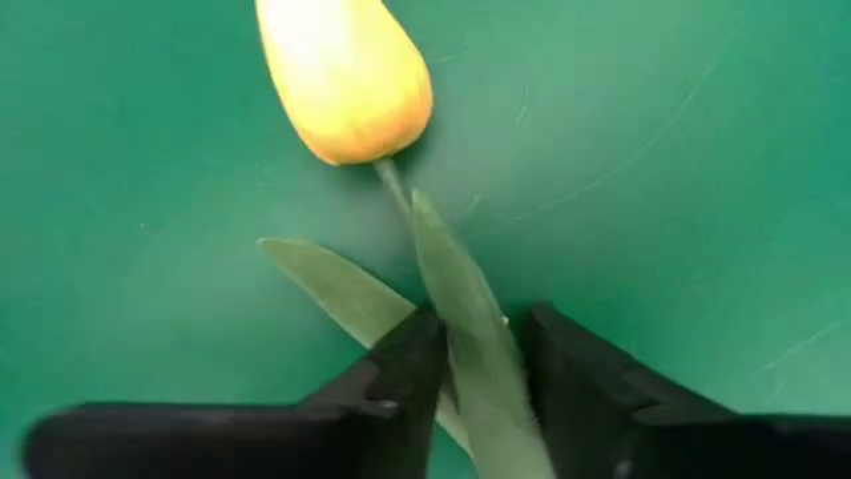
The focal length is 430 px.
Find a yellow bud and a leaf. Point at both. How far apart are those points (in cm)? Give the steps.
Yellow bud: at (343, 59), depth ≈ 7.8 cm
Leaf: at (495, 407), depth ≈ 9.3 cm
Difference in the image plane ≈ 7.5 cm
Depth difference = 9.3 − 7.8 = 1.5 cm
Straight-line distance = √(difference in the image plane² + depth difference²) = √(7.5² + 1.5²) = 7.6 cm
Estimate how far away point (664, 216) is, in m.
0.11
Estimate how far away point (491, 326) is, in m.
0.09
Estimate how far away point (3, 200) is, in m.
0.10
